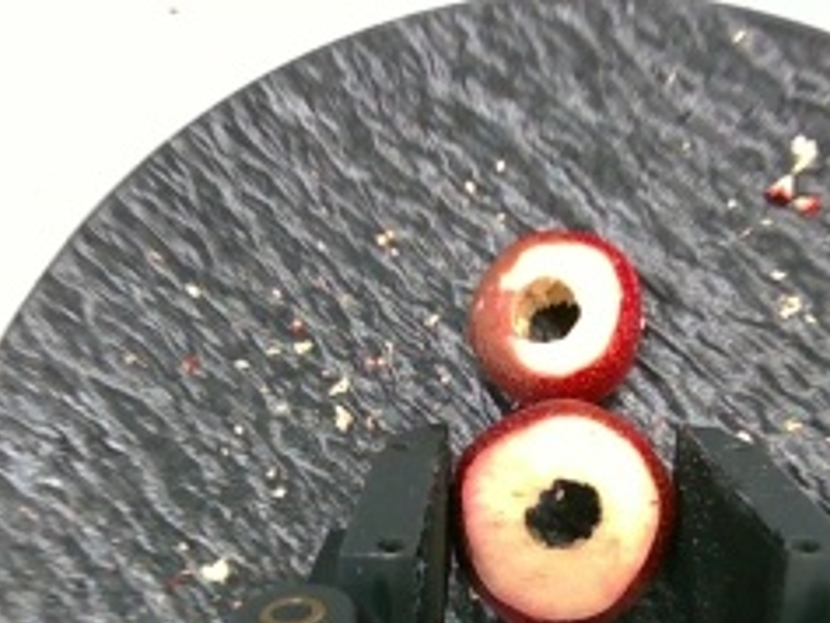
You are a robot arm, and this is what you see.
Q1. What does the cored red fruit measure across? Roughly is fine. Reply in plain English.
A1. Edge to edge, the cored red fruit spans 1 in.

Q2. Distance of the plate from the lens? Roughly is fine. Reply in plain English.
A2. By my estimate, the plate is 6 in from the camera.

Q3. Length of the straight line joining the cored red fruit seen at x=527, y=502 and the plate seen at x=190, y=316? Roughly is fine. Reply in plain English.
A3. The actual distance between the cored red fruit and the plate is close to 3 in.

